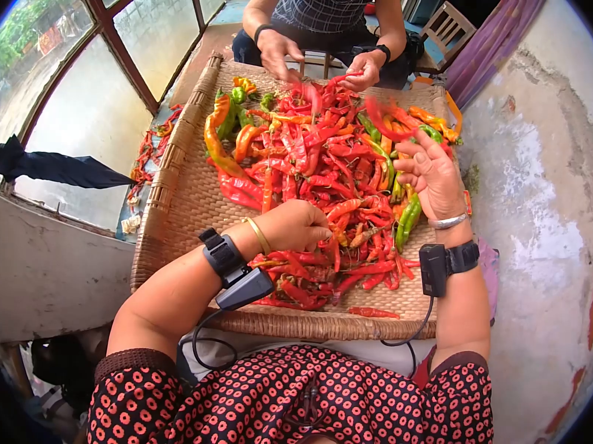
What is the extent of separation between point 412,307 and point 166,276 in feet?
1.36

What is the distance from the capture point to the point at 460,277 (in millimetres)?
236

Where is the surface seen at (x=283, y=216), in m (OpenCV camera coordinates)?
(-0.016, -0.007, 0.273)

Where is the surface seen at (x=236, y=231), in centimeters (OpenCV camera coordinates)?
(-6.9, 1.1, 25.7)

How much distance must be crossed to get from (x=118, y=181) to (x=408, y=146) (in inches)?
32.82

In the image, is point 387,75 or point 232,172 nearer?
point 232,172

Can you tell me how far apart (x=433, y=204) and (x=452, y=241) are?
5.6 centimetres

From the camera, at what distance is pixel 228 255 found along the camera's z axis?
0.24 meters

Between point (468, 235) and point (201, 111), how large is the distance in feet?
1.73

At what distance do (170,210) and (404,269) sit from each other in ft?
1.45

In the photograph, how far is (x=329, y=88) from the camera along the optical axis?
17.05 inches

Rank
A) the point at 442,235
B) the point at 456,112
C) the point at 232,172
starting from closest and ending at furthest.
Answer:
1. the point at 442,235
2. the point at 232,172
3. the point at 456,112

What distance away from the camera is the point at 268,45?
1.104 ft

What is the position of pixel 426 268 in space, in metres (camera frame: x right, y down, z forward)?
(0.163, 0.060, 0.250)

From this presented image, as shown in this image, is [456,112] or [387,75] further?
[456,112]

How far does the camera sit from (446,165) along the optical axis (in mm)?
242

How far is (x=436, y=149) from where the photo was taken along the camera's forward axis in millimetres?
251

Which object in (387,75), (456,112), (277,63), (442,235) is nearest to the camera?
(442,235)

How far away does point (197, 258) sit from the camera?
0.24 meters

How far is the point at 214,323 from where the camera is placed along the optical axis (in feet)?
0.91

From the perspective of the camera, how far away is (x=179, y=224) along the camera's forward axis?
35.9cm

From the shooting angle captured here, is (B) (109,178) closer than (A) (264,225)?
No

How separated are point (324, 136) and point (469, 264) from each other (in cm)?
30.3
